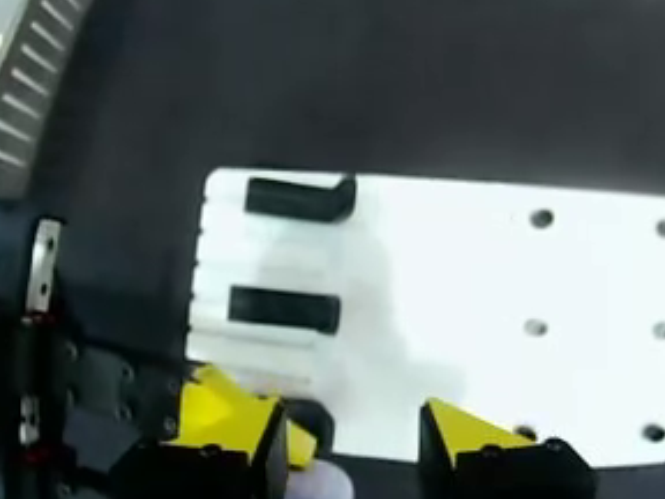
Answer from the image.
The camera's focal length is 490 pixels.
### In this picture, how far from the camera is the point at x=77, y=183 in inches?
about 12.6 in

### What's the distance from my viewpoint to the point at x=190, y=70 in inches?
about 12.3 in

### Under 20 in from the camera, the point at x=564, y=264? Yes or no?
yes

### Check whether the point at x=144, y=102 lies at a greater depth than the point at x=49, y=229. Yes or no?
yes

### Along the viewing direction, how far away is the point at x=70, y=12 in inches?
about 12.8 in

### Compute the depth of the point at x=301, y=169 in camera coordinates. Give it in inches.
about 11.3 in

